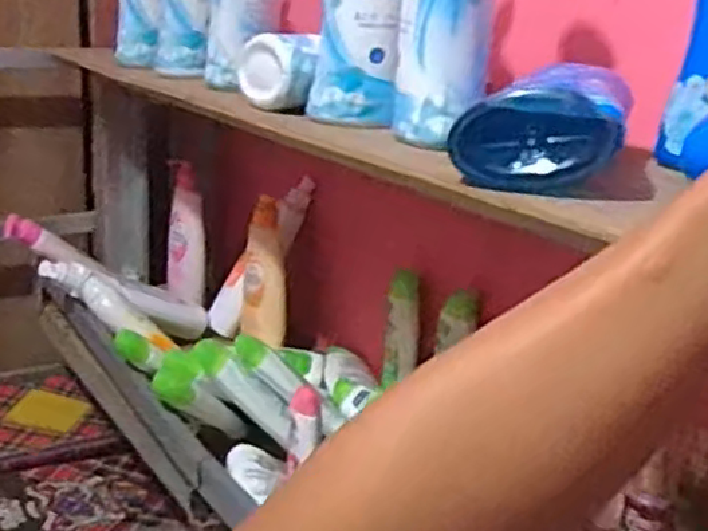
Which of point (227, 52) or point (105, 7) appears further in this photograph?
point (105, 7)

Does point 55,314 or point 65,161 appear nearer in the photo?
point 55,314

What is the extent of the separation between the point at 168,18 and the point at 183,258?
38.5 cm

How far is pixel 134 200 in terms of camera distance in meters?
1.28

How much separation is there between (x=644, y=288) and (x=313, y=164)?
94.6 centimetres

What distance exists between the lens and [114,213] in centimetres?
129.7

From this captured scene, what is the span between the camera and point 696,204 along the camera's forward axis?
9.71 inches

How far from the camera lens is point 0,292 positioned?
1.31 metres

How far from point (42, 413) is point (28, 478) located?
0.15 m

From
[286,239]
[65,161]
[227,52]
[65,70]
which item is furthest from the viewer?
[65,161]

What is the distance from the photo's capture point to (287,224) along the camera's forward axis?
1.10 m

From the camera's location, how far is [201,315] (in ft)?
3.81

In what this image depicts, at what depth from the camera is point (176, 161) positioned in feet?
4.07

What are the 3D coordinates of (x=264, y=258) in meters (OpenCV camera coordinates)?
(-0.113, -0.009, 1.065)

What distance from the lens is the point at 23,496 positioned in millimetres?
1046

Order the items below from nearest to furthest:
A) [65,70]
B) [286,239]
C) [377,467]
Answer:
[377,467] < [286,239] < [65,70]

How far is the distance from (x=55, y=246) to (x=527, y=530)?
970mm

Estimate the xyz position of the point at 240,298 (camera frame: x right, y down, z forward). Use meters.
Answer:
(-0.150, 0.043, 1.110)

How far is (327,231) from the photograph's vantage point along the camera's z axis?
44.38 inches

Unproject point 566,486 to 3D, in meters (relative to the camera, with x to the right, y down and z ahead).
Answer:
(0.061, 0.064, 0.253)

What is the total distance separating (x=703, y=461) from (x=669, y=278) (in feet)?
1.60

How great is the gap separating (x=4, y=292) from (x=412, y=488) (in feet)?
3.98

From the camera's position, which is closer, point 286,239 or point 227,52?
point 227,52
